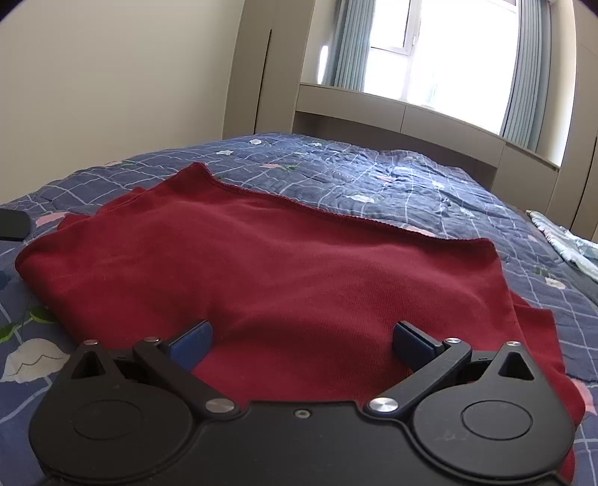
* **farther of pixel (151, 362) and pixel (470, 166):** pixel (470, 166)
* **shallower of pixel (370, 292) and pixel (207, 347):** pixel (207, 347)
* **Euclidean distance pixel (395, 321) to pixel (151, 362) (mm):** 136
